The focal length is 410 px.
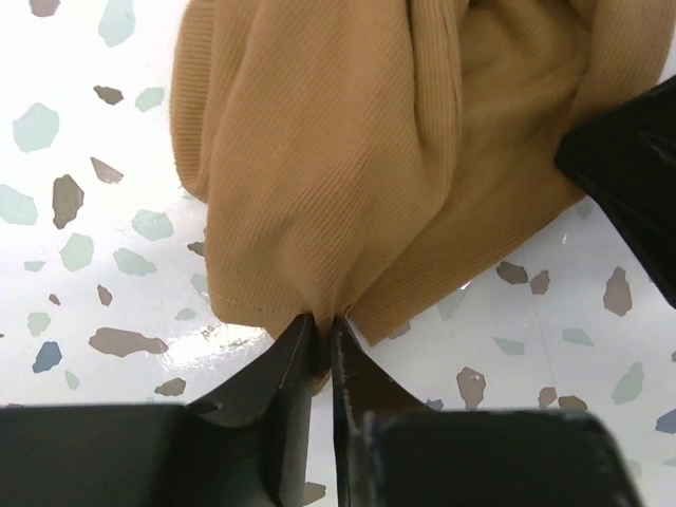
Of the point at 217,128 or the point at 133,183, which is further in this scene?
the point at 133,183

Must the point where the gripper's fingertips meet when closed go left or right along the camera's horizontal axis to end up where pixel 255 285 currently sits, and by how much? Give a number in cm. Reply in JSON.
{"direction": "left", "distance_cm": 2.2}

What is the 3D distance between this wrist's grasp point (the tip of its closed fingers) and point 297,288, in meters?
0.023

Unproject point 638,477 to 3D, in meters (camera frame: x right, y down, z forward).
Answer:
(0.133, 0.100, 0.184)

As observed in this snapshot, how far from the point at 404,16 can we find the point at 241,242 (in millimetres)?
81

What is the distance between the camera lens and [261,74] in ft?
0.377

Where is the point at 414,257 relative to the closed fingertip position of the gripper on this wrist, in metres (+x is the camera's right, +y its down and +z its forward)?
(0.034, -0.024, 0.007)

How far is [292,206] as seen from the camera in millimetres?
118

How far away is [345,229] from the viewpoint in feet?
0.390

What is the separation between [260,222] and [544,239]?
0.113 metres

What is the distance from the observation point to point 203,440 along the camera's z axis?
0.115 feet

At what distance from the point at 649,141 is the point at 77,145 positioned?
7.44 inches

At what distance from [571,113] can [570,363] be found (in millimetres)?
102

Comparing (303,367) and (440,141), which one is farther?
(440,141)

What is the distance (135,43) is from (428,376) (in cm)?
17.0

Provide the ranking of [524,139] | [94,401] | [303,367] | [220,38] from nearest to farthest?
[303,367] → [220,38] → [524,139] → [94,401]

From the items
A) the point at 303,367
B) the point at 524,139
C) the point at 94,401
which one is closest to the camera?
the point at 303,367

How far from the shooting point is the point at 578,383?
0.176 metres

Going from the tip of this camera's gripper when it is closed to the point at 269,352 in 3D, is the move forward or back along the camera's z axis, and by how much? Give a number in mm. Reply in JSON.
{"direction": "back", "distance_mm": 43}

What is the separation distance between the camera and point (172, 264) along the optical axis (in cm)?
16.1

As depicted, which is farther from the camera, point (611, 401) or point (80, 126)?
point (611, 401)

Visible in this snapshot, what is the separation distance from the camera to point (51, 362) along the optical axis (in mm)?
167

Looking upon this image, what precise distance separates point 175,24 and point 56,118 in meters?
0.056

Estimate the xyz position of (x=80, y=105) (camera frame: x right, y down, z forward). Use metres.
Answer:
(-0.097, -0.056, 0.150)

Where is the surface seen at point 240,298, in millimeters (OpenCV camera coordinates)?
(-36, 14, 141)

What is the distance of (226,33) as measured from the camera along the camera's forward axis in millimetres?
122

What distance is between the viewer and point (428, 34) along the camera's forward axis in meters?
0.118
